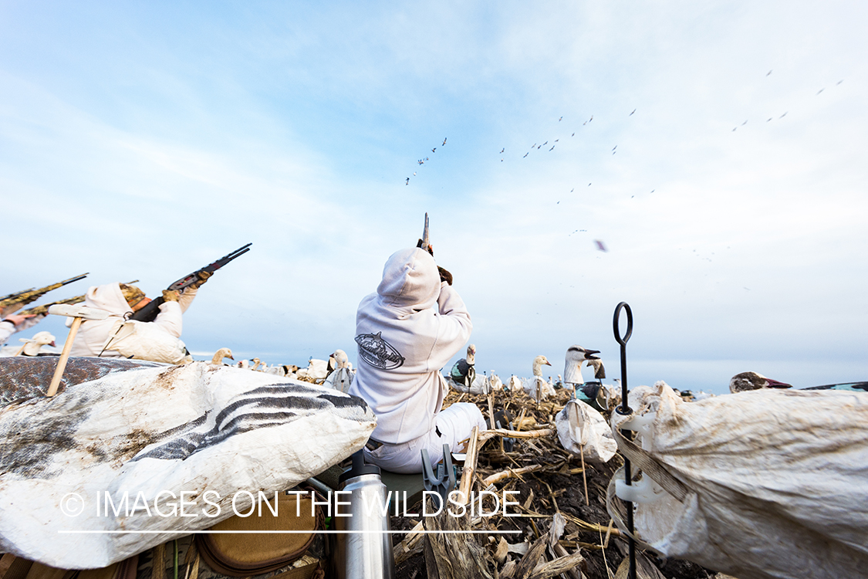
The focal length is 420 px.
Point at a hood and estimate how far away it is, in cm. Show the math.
Pixel: (410, 279)
Opposite edges: (386, 305), (431, 257)
Apparent span = sqrt((431 - 386)**2 + (305 - 257)**2) = 66 px
Physical span ~ 25.3 cm
Distance = focal length * physical span / apparent span = 420 * 25.3 / 66 = 161.0 cm
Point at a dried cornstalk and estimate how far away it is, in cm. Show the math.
Pixel: (470, 466)
Opposite edges: (463, 503), (477, 426)
Apparent span = sqrt((477 - 463)**2 + (503 - 426)**2) = 78 px
Physical span ~ 23.9 cm
Distance = focal length * physical span / apparent span = 420 * 23.9 / 78 = 128.7 cm
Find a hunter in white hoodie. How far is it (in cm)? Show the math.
Pixel: (410, 362)
Opposite edges: (409, 249), (412, 472)
Apparent span = sqrt((412 - 409)**2 + (472 - 249)**2) = 223 px
Physical span ~ 88.7 cm
Distance = focal length * physical span / apparent span = 420 * 88.7 / 223 = 167.1 cm
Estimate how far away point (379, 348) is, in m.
1.692
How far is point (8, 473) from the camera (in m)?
0.876
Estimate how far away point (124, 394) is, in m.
0.990
